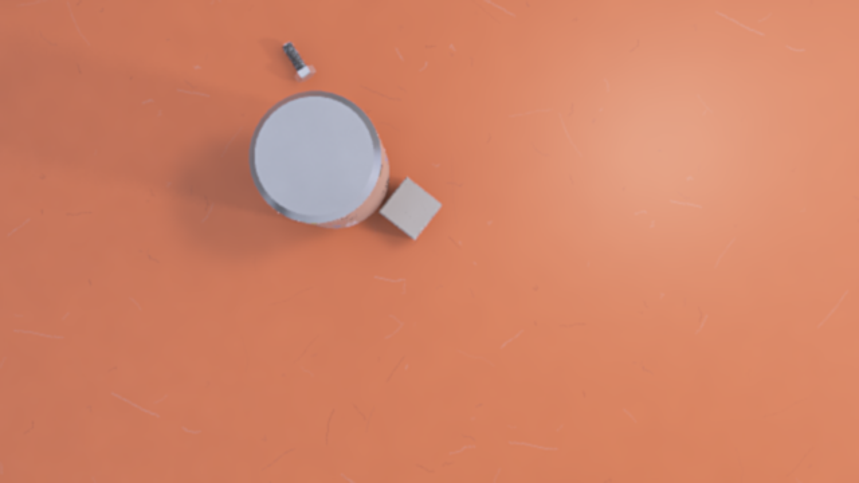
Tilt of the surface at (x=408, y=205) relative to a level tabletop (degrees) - 0°
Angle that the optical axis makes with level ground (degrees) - 89°
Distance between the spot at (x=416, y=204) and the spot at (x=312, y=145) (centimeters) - 10.3 cm
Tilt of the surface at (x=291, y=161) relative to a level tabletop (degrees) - 0°
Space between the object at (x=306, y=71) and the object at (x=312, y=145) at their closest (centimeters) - 2.8 cm
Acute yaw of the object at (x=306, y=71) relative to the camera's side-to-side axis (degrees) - 57°
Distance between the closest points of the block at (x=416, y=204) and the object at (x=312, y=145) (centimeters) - 0.4 cm
